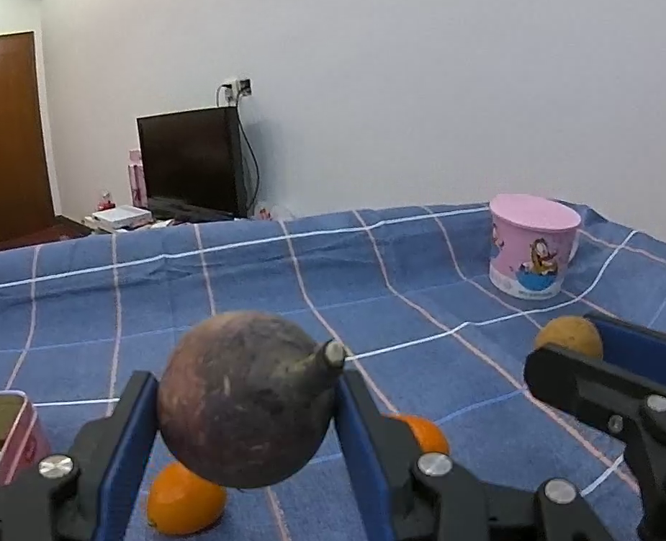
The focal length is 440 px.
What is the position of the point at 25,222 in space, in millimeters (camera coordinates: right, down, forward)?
(-2932, -471, 3476)

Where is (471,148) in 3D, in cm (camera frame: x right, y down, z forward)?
(38.8, -32.5, 113.5)

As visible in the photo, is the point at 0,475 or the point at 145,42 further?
the point at 145,42

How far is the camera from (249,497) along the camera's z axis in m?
0.197

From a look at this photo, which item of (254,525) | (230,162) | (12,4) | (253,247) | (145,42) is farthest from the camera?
(12,4)

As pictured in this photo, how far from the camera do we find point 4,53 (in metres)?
2.901

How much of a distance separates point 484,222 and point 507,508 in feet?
1.539

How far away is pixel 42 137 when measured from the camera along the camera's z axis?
3.445 m

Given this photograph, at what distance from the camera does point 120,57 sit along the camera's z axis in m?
2.217

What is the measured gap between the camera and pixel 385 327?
368mm

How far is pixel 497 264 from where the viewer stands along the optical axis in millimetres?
439

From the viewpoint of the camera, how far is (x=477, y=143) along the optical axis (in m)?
1.118

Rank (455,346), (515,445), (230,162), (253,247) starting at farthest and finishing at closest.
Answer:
(230,162) → (253,247) → (455,346) → (515,445)

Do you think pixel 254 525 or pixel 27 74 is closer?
pixel 254 525

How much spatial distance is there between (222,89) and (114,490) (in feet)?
6.116

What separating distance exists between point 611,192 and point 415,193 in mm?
592

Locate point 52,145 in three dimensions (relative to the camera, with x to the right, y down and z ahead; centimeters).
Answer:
(-265.7, -123.6, 350.6)

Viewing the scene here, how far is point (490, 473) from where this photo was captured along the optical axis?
0.210m

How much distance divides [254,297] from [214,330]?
0.307 metres

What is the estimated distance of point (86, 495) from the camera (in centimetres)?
6.3

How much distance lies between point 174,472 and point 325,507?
75 millimetres

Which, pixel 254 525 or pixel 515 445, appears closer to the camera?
pixel 254 525

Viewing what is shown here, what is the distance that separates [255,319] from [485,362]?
9.63 inches
